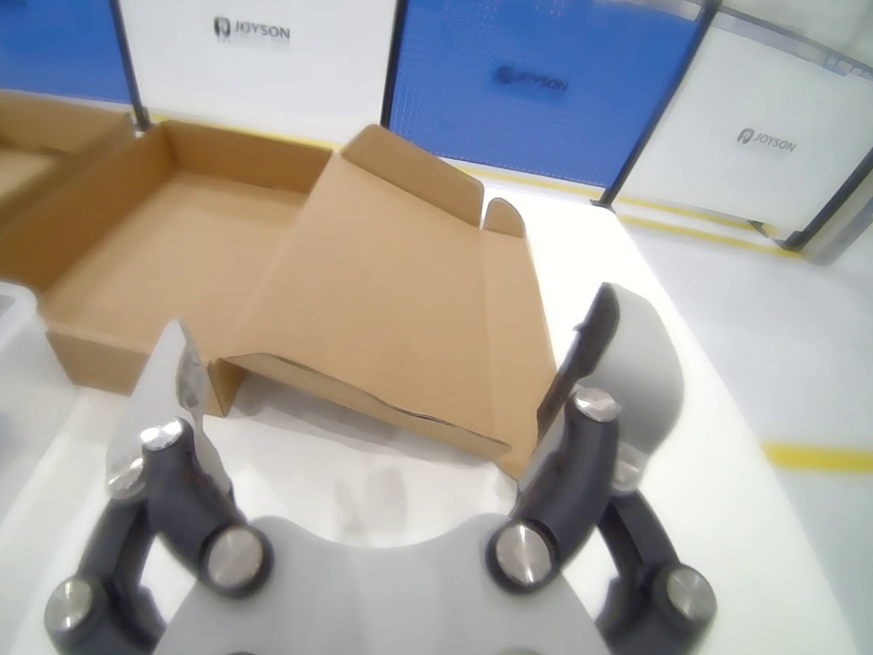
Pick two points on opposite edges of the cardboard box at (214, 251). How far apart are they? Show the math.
Actual span ≈ 48.7 cm
Edge pixels: (25, 212), (544, 321)
Span in pixels = sqrt((544 - 25)^2 + (321 - 212)^2) = 530 px
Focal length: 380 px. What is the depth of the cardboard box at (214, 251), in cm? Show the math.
Depth = focal length * actual span / span in pixels = 380 * 48.7 / 530 = 34.9 cm
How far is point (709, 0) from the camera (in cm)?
178.9
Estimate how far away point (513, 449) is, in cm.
28.4
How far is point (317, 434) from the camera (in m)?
0.277
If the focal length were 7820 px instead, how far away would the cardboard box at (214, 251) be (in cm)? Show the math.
Depth = focal length * actual span / span in pixels = 7820 * 48.7 / 530 = 718.6 cm
